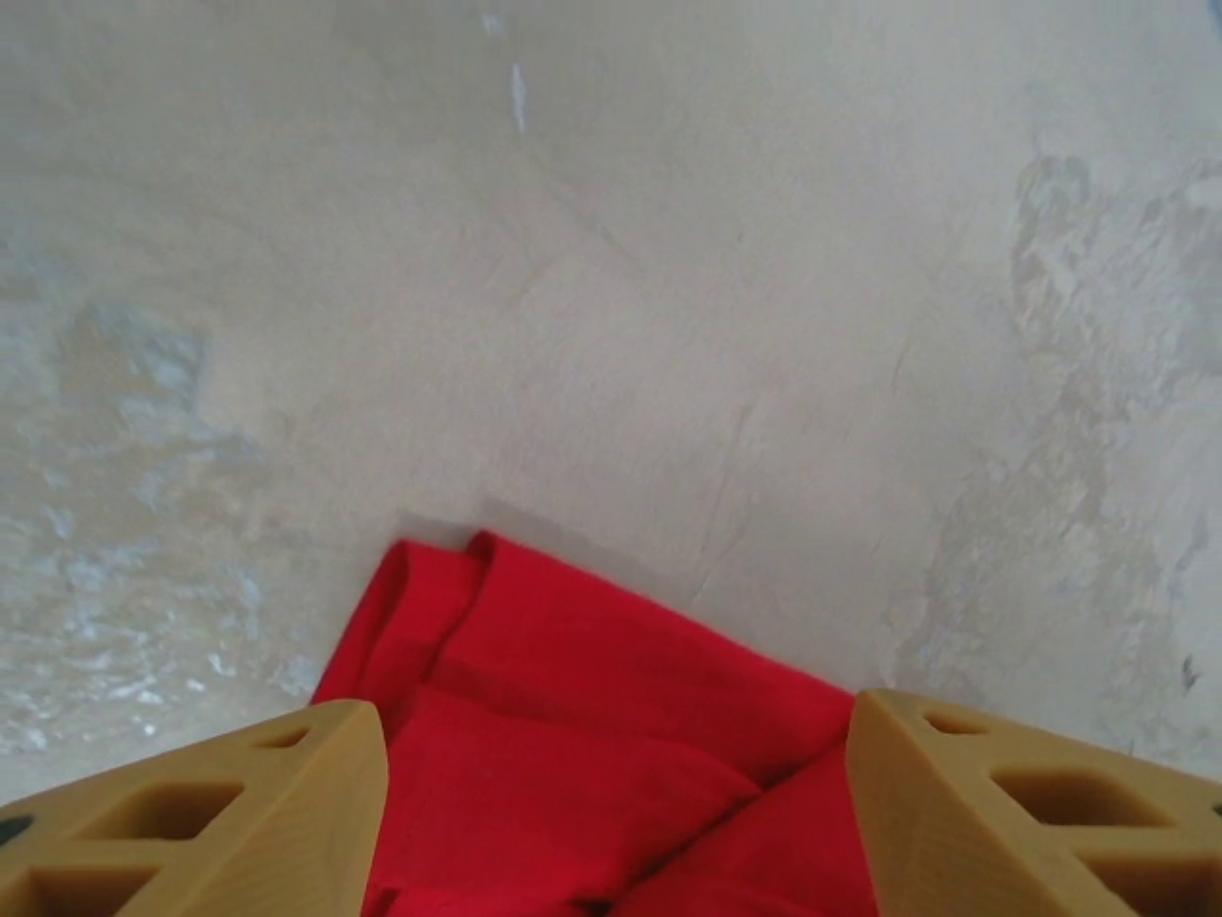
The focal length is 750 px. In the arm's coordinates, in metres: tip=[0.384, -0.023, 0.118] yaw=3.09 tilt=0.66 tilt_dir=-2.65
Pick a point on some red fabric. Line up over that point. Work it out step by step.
Red fabric: pixel (600, 759)
Spot straight below the gripper: (376, 552)
Error right in the picture ≈ 0.057 m
Error up in the picture ≈ -0.066 m
Picture right, in the arm's axes = (cos(yaw), sin(yaw)) = (cos(3.09), sin(3.09)) = (-0.999, 0.052)
Picture up, in the arm's axes = (-sin(yaw), cos(yaw)) = (-0.052, -0.999)
Move = error right * picture right + error up * picture up = 0.057 * (-0.999, 0.052) + (-0.066) * (-0.052, -0.999) = (-0.054, 0.069) m
Target = tip + move = (0.384, -0.023) + (-0.054, 0.069) = (0.330, 0.046) m
Distance to move = sqrt((-0.054)^2 + 0.069^2) = 0.088 m
Lined up already (within 0.02 m)? 0.088 >= 0.02, so no
